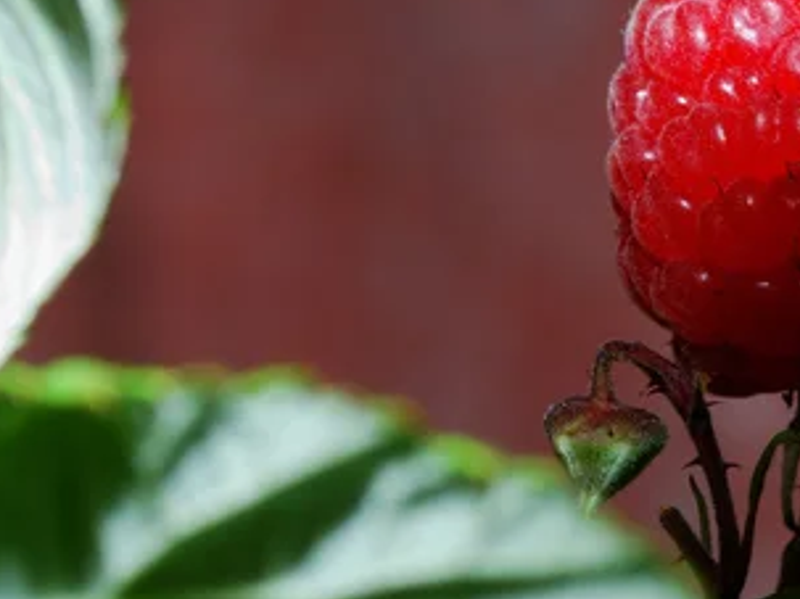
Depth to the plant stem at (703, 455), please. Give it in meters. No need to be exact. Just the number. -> 0.11
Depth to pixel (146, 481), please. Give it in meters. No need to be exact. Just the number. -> 0.08
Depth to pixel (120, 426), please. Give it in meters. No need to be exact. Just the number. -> 0.08
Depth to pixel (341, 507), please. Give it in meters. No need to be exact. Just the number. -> 0.08
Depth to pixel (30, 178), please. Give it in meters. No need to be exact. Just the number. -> 0.11
